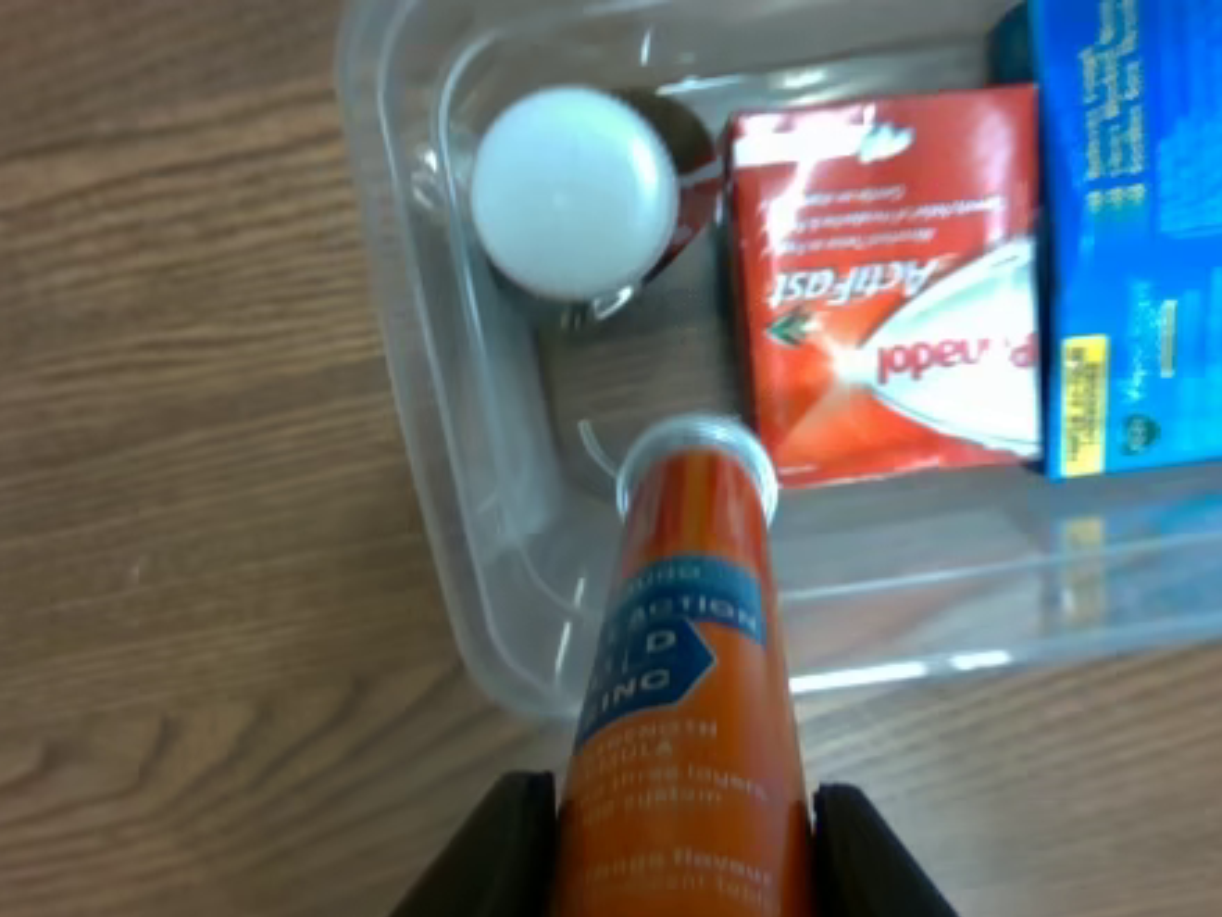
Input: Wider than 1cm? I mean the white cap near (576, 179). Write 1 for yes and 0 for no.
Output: 1
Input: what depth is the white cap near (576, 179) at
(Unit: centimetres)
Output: Maybe 12.5cm.
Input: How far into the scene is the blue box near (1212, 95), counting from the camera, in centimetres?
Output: The camera is 20.1cm from the blue box near (1212, 95).
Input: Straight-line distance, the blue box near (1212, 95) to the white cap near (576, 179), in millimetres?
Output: Looks like 162mm.
